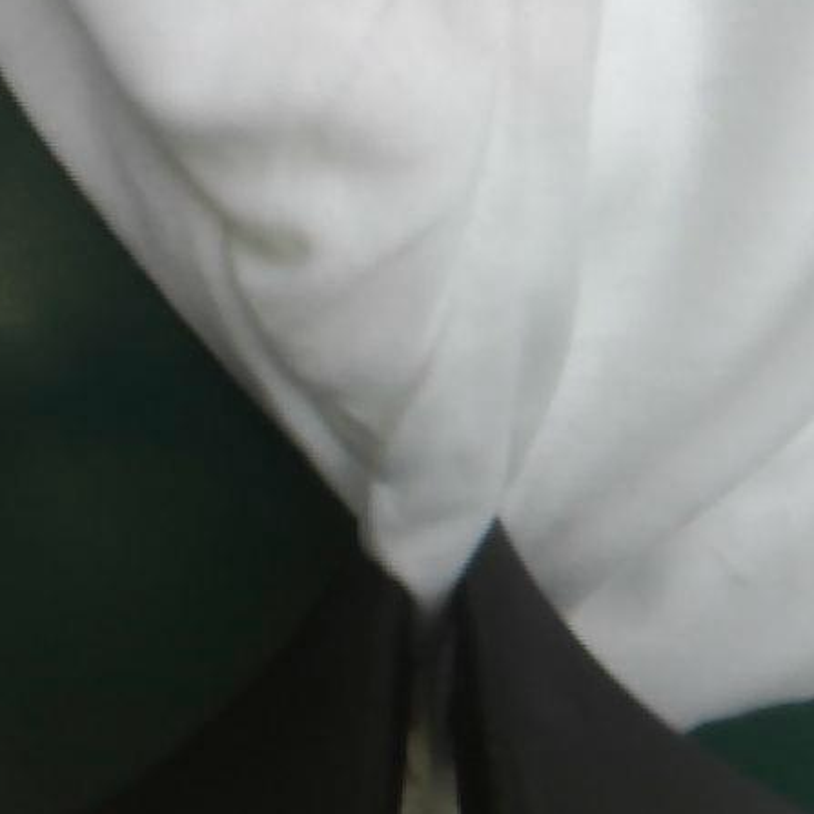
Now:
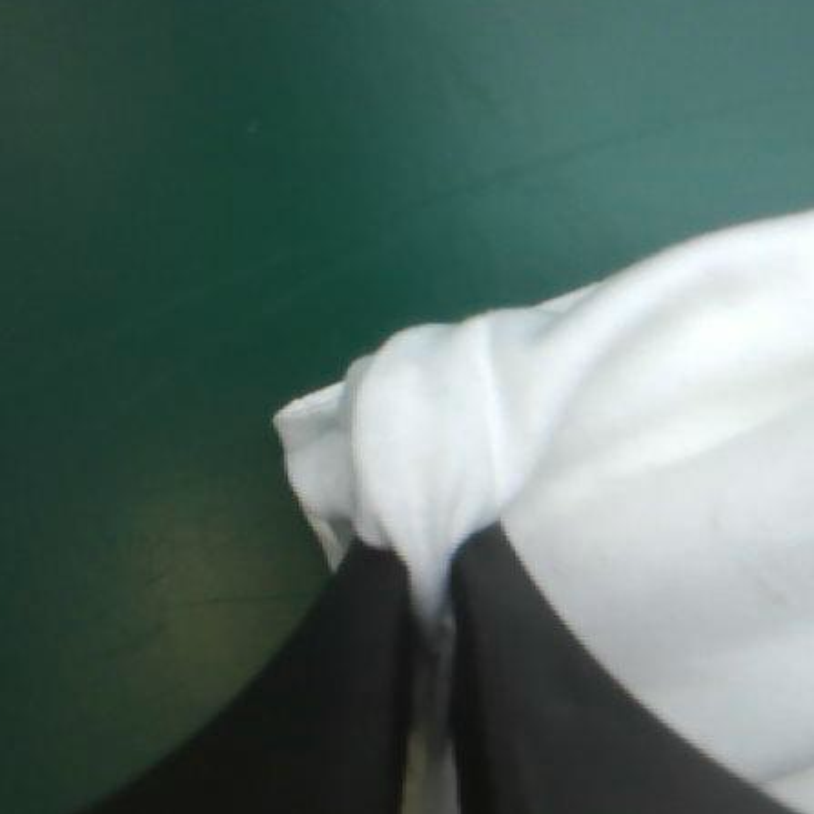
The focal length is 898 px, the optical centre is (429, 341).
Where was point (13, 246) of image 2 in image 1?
out of view
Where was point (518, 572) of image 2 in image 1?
on the gripper
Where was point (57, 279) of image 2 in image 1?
out of view
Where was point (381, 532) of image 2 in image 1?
moved
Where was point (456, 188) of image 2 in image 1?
out of view
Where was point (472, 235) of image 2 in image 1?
out of view
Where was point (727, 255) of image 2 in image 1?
out of view
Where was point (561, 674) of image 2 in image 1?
on the gripper
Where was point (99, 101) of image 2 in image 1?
out of view
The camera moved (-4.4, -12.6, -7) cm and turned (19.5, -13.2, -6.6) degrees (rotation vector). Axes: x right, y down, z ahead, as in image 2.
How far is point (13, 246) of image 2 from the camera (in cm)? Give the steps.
In image 1: out of view, so can't triangulate
Depth ≈ 18.2 cm
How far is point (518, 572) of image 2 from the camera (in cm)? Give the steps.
In image 1: it moves with the camera, so can't triangulate
Depth ≈ 9.8 cm
